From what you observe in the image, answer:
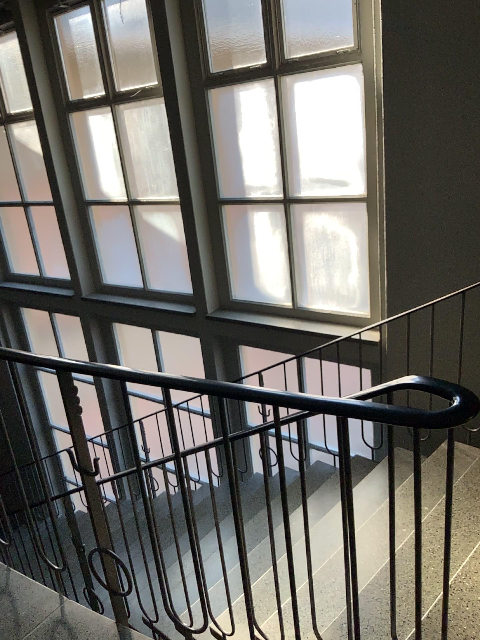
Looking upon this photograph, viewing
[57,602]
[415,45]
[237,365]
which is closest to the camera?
[57,602]

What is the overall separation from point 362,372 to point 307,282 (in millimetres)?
767

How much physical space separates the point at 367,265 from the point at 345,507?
2698 mm

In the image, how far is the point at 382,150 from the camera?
3150 millimetres

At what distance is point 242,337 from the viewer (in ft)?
14.3

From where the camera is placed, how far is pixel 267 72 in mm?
3592

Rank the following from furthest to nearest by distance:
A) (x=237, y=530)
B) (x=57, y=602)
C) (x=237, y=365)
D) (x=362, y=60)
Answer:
(x=237, y=365), (x=362, y=60), (x=57, y=602), (x=237, y=530)

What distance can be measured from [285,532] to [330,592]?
42 centimetres

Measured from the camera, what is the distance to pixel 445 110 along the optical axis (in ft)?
9.29

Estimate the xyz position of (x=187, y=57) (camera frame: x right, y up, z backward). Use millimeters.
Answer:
(-389, 1898, -3916)

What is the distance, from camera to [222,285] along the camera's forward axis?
4438 mm

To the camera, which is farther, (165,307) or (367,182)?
(165,307)

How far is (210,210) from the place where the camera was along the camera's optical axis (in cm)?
423

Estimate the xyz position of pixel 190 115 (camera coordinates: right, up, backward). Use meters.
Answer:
(-0.38, 1.52, -4.02)

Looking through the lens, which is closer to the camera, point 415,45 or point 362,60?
point 415,45

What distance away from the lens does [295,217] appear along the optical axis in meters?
3.90

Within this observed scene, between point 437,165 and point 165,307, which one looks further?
point 165,307

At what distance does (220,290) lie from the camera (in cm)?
445

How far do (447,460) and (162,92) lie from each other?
3611mm

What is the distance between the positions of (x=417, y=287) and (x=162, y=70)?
2463 mm

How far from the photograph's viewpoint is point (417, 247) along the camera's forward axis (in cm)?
316

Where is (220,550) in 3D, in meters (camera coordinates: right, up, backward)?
(-0.07, -0.77, -1.78)

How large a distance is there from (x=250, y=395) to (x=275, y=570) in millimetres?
620
